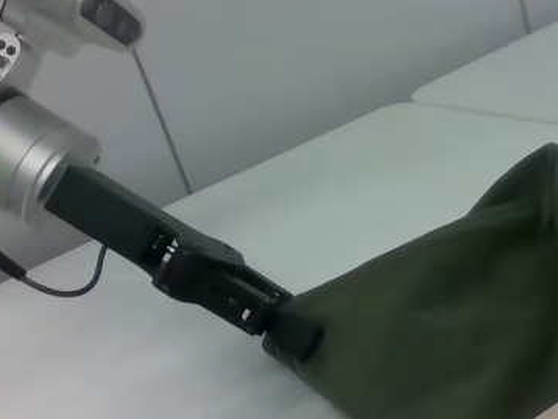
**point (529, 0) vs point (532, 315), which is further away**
Point (529, 0).

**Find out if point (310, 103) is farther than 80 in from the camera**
Nope.

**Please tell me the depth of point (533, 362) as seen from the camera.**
16.4 in.

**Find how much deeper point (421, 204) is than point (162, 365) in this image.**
3.7 in.

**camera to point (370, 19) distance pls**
36.7 in.

